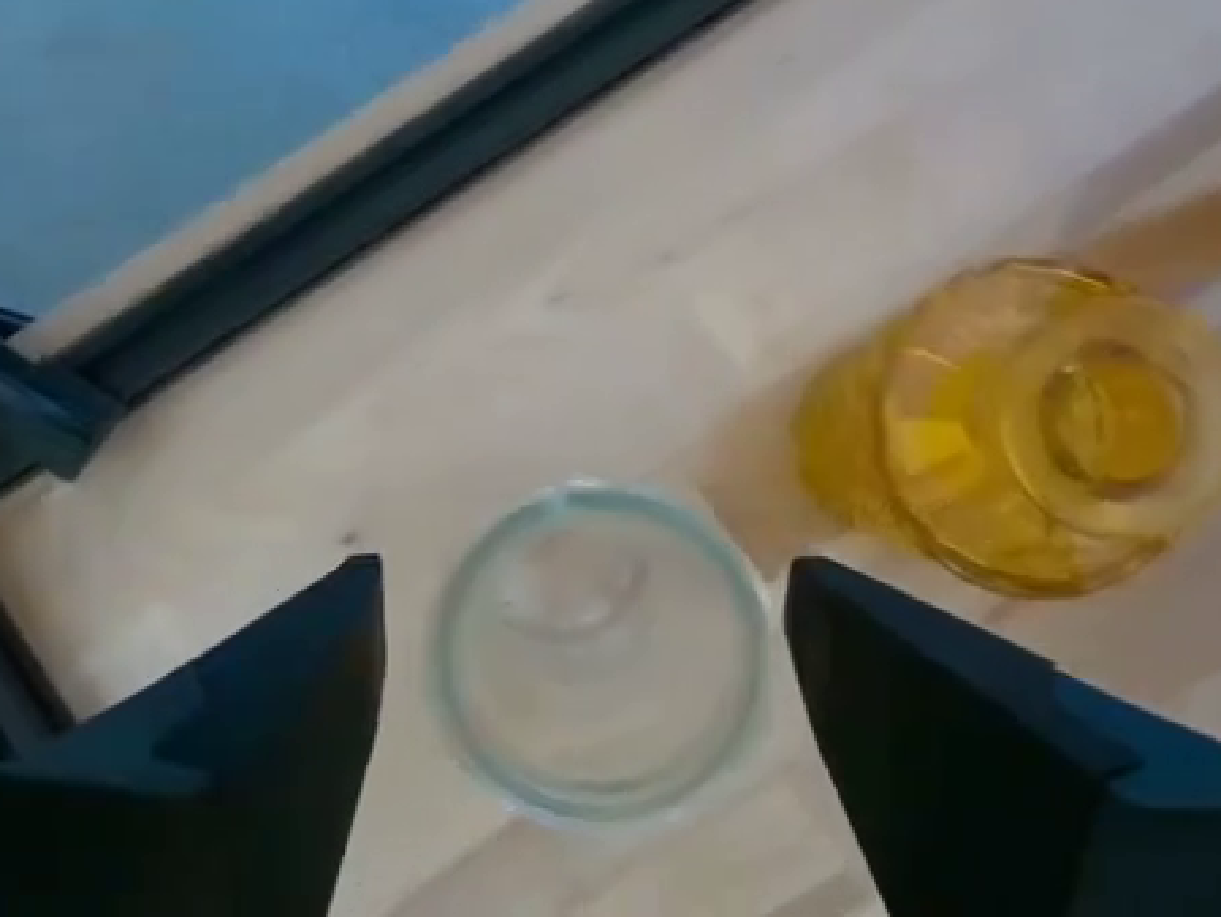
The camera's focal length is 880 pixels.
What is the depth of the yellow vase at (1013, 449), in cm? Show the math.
Physical size ~ 6.4 cm
Endpoints: (958, 571), (1094, 275)
Apparent size = sqrt((1094 - 958)**2 + (571 - 275)**2) = 326 px
Depth = focal length * physical size / apparent size = 880 * 6.4 / 326 = 17.3 cm
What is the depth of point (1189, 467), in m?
0.16
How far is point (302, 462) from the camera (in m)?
0.26
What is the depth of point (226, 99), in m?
1.09
